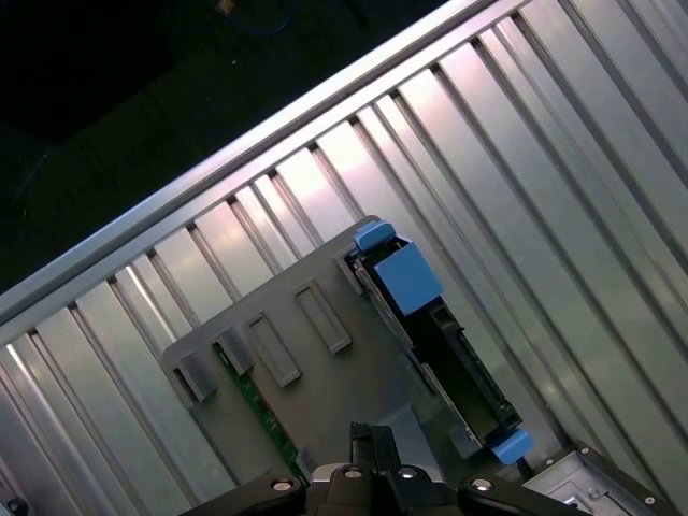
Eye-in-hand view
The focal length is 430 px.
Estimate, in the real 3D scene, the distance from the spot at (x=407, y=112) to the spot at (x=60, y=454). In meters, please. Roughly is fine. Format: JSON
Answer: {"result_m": 0.39}
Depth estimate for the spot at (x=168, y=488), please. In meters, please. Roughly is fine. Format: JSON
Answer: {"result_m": 0.34}
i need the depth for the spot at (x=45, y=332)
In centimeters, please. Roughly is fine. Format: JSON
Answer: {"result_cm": 34}
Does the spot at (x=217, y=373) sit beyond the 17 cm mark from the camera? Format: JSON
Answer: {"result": true}
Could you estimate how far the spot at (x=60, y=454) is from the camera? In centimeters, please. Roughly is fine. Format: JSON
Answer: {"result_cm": 34}
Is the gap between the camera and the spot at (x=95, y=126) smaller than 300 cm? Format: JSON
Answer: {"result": true}
